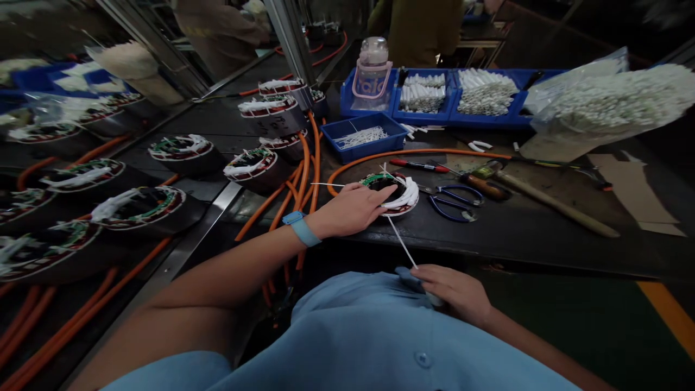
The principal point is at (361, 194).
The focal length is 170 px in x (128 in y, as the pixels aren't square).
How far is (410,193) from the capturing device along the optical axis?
0.968 feet

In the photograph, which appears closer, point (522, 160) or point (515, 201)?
point (515, 201)

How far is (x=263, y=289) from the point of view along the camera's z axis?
0.377 m

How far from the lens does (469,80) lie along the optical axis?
455mm

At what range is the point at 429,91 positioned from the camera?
49.0 centimetres

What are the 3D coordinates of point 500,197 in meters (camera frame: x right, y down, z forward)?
(0.290, 0.008, 0.355)

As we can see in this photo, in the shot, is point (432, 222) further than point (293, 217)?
Yes

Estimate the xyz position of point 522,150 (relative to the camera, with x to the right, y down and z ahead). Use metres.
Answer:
(0.419, -0.150, 0.441)

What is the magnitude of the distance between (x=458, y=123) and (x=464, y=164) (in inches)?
7.05

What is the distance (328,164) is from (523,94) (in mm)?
537

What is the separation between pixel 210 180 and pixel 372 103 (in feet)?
1.824

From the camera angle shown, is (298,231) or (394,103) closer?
(298,231)

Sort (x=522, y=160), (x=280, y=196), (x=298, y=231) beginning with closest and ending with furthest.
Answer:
1. (x=298, y=231)
2. (x=280, y=196)
3. (x=522, y=160)

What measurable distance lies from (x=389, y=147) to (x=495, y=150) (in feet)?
0.962

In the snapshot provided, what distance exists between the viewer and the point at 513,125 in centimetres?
46.0

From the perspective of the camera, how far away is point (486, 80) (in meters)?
0.423

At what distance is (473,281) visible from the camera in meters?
0.219

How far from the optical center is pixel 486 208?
0.355m

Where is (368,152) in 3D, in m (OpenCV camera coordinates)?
(0.020, -0.140, 0.433)

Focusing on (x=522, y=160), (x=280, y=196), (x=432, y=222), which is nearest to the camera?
(x=432, y=222)

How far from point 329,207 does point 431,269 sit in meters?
0.182

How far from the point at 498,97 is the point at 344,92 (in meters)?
0.405

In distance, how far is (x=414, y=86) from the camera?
0.500m
